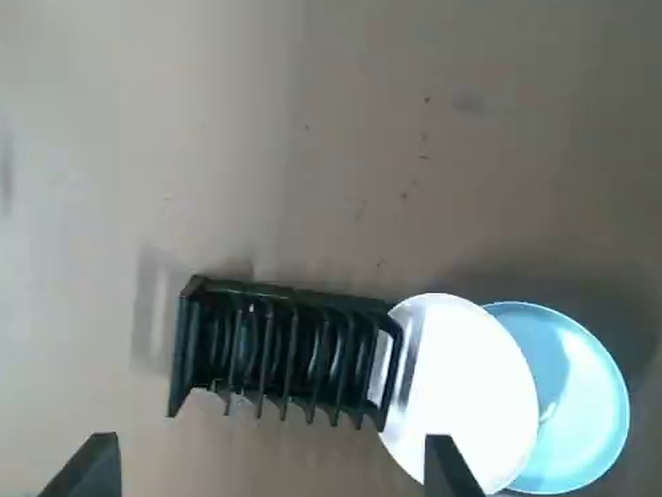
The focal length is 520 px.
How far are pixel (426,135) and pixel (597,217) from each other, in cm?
20 cm.
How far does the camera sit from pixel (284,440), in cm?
56 cm.
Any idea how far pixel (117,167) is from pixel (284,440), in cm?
34 cm.
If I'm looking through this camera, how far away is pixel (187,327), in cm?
46 cm.
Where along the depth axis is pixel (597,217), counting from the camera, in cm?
55 cm.
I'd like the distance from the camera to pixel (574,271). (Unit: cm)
56 cm.
